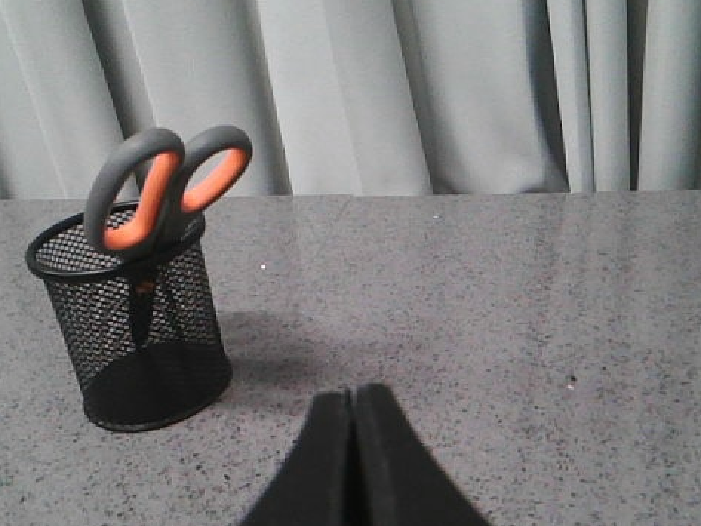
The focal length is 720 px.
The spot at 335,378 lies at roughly 40.5 cm from the camera.
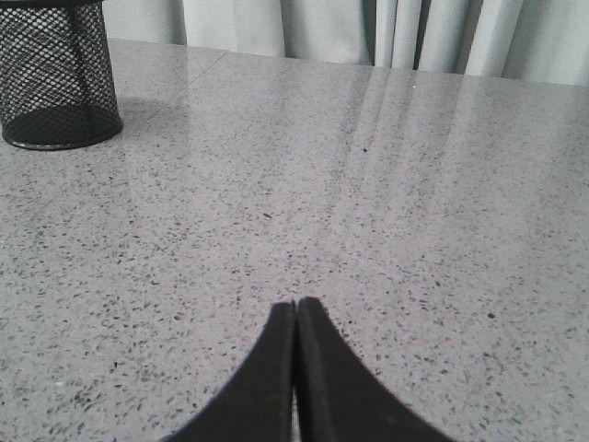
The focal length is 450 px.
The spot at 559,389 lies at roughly 17.4 cm from the camera.
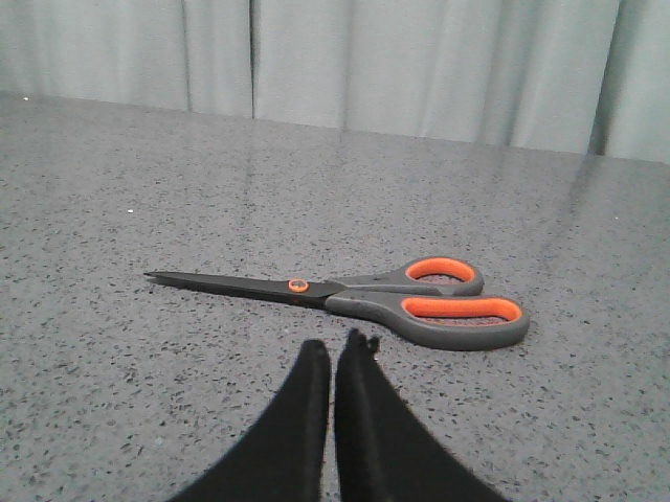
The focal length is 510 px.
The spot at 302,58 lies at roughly 56.7 cm from the camera.
